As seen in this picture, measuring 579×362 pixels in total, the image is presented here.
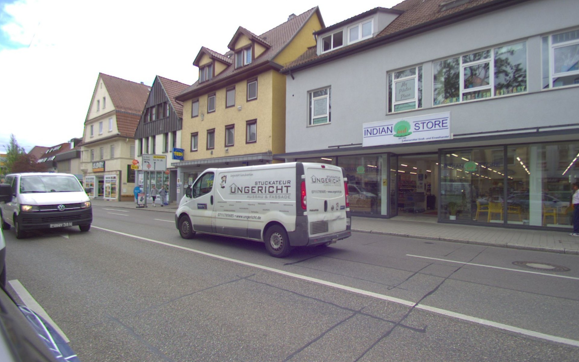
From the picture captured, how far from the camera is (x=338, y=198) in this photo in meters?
5.32

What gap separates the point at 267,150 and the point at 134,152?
2302 centimetres

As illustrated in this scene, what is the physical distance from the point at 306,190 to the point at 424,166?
14.7 m

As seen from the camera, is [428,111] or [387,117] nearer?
[428,111]

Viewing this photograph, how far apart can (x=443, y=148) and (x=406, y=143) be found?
1.65 m

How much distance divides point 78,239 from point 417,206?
1684cm

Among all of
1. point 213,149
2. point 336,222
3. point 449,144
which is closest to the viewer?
point 336,222

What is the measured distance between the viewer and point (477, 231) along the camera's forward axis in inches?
398

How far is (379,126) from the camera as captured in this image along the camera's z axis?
12.8m

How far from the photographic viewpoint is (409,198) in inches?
639

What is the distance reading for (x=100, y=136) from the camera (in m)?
37.1

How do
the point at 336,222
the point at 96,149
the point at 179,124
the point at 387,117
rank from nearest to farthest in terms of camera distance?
the point at 336,222
the point at 387,117
the point at 179,124
the point at 96,149

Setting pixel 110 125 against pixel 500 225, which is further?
pixel 110 125

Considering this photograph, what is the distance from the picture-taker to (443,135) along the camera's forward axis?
11.3m

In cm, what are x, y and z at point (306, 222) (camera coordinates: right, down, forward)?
(31, 76, 566)

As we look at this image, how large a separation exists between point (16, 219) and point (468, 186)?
818 inches

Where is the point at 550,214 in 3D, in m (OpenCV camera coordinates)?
(9.47, 1.16, 11.07)

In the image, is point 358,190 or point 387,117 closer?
point 358,190

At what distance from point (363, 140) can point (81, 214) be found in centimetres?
1171

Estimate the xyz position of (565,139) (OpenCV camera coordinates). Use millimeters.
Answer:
(9024, -1316, 9976)

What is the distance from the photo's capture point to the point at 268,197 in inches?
250

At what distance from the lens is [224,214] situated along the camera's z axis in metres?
7.23

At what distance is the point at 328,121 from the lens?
15.8 metres
